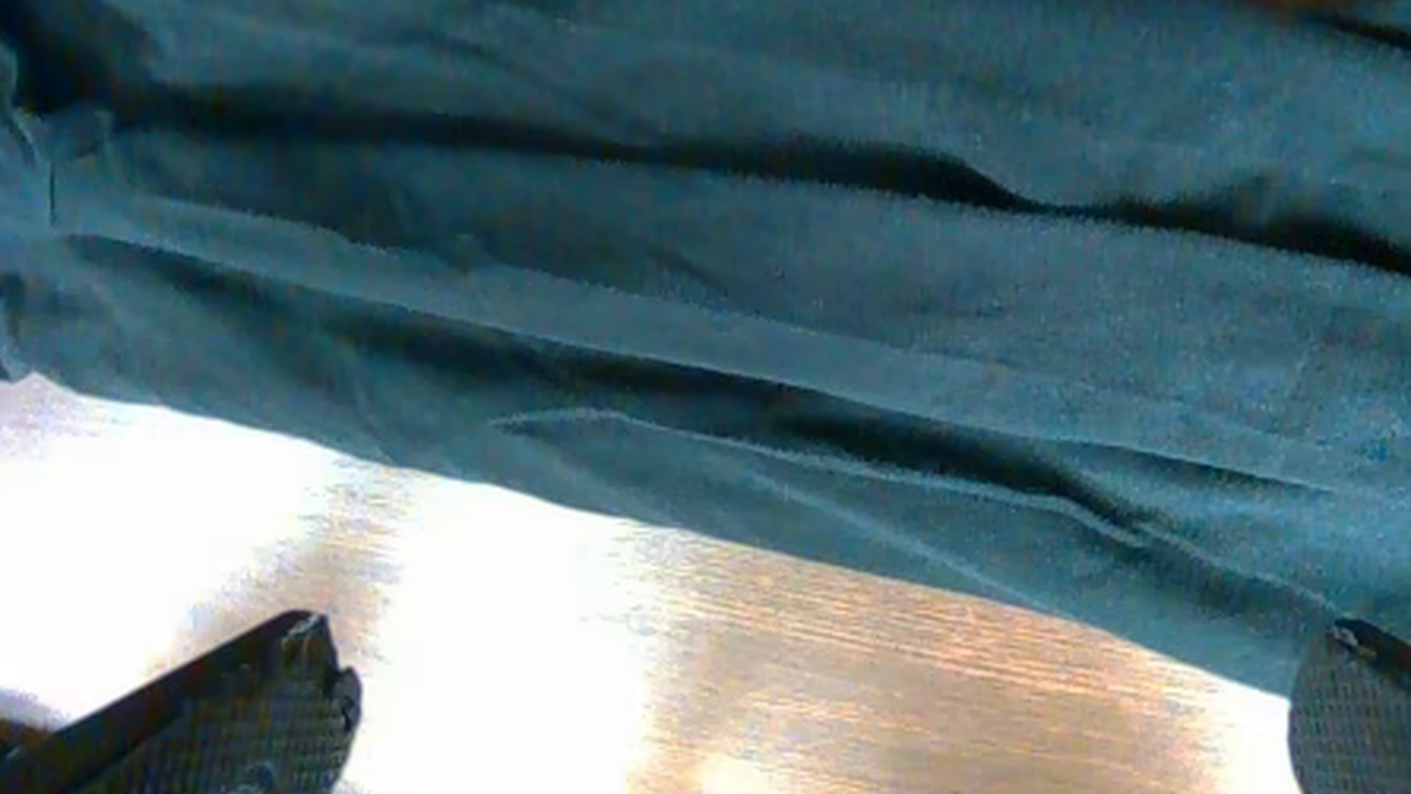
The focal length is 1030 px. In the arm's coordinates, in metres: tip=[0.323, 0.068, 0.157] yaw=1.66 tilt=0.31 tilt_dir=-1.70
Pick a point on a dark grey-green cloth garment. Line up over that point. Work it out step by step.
Dark grey-green cloth garment: pixel (1203, 324)
Spot straight below the gripper: (1023, 225)
Gap right in the picture ≈ 0.040 m
Gap up in the picture ≈ -0.017 m
Picture right, in the arm's axes = (cos(yaw), sin(yaw)) = (cos(1.66), sin(1.66)) = (-0.089, 0.996)
Picture up, in the arm's axes = (-sin(yaw), cos(yaw)) = (-0.996, -0.089)
Move = gap right * picture right + gap up * picture up = 0.040 * (-0.089, 0.996) + (-0.017) * (-0.996, -0.089) = (0.013, 0.041) m
New position = tip + move = (0.323, 0.068) + (0.013, 0.041) = (0.336, 0.109) m
Distance to move = sqrt(0.013^2 + 0.041^2) = 0.043 m
Lined up before moving (within 0.02 m)? 0.043 >= 0.02, so no
